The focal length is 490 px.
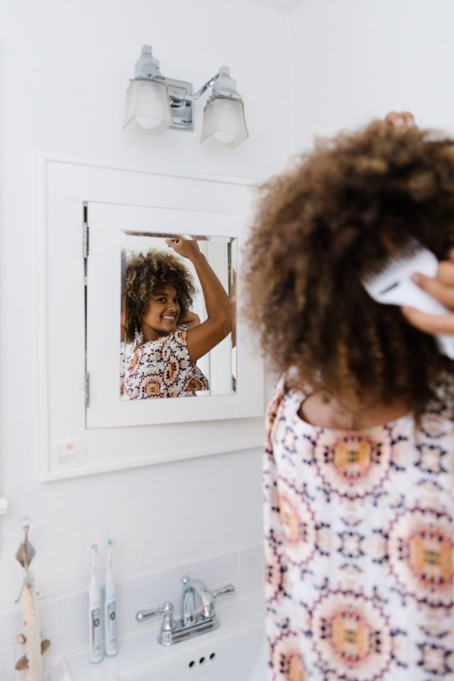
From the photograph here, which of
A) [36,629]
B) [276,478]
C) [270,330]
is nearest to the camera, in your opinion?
[270,330]

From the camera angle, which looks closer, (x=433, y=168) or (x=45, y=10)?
(x=433, y=168)

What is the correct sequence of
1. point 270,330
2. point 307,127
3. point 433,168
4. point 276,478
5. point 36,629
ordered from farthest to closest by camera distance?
point 307,127 → point 36,629 → point 276,478 → point 270,330 → point 433,168

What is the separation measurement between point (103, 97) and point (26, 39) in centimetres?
21

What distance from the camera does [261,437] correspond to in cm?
152

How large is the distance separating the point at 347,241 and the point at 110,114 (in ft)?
3.52

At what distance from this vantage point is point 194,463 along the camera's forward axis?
143 cm

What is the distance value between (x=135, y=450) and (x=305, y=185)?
3.38 ft

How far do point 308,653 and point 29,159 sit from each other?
117 centimetres

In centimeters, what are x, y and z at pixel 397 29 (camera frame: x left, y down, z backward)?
(-41, -74, -117)

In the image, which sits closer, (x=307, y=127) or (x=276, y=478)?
(x=276, y=478)

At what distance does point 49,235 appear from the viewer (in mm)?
1208

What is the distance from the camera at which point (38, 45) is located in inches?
47.1

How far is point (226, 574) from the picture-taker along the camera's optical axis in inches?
58.2

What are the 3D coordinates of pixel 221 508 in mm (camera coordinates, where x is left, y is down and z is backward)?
(15, 505, -1477)

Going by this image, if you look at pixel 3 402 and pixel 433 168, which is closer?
pixel 433 168

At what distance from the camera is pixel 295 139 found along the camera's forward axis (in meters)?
1.57

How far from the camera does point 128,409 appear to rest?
4.29 ft

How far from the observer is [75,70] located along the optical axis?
1.24m

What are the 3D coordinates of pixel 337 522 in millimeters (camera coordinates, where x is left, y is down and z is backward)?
(-125, 207, -556)

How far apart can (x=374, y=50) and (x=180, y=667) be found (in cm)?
166

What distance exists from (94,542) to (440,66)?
141cm

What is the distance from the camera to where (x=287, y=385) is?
638 millimetres
